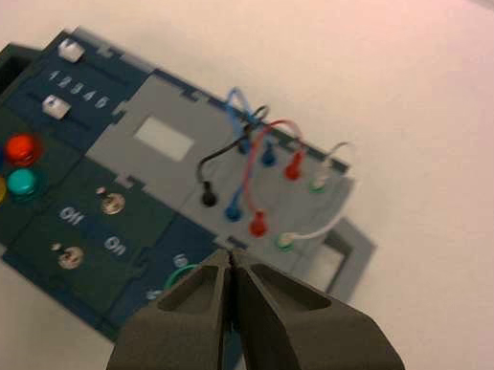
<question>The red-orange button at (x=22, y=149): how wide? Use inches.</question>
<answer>1.1 inches</answer>
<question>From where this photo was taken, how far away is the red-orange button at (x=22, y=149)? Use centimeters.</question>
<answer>34.7 centimeters</answer>
